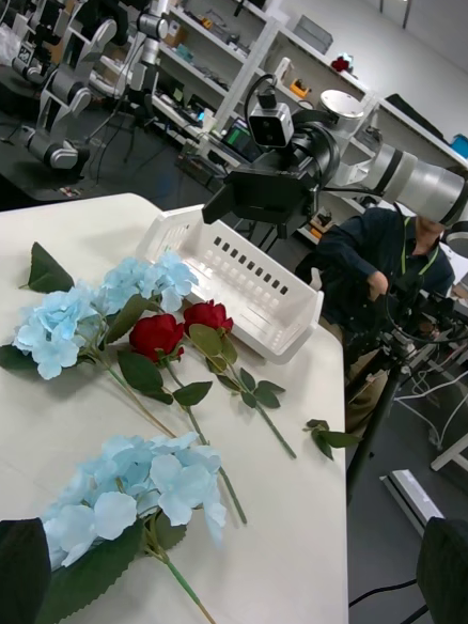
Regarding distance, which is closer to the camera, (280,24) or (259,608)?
(259,608)

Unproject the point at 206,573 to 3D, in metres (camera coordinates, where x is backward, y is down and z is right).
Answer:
(-0.407, 0.261, -0.027)

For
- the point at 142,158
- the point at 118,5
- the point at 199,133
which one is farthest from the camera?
the point at 142,158

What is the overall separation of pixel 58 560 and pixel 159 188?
13.602 ft

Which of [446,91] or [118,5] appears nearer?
[118,5]

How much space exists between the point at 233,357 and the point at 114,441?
13.91 inches

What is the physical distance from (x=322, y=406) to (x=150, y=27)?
199.9cm

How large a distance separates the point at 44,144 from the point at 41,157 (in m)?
0.072

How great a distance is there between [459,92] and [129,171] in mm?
4030

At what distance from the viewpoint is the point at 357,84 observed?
5.359 metres

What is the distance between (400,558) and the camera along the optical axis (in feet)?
5.785

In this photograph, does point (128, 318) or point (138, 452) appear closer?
point (138, 452)

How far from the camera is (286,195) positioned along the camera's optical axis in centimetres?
48.8

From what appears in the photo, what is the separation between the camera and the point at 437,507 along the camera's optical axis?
88.30 inches

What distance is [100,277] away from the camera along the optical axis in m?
0.736

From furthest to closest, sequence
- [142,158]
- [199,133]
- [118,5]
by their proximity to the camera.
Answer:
[142,158] > [199,133] > [118,5]

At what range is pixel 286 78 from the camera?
560.1 cm

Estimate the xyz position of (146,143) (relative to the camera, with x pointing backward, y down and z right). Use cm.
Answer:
(-527.7, -210.2, -108.7)

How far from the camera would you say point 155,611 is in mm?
352

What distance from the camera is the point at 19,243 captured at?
2.226ft

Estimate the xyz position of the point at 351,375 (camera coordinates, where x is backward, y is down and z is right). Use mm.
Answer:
(-1321, 202, 370)

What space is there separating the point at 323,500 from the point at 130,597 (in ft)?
1.083

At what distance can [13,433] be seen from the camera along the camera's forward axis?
41.0cm
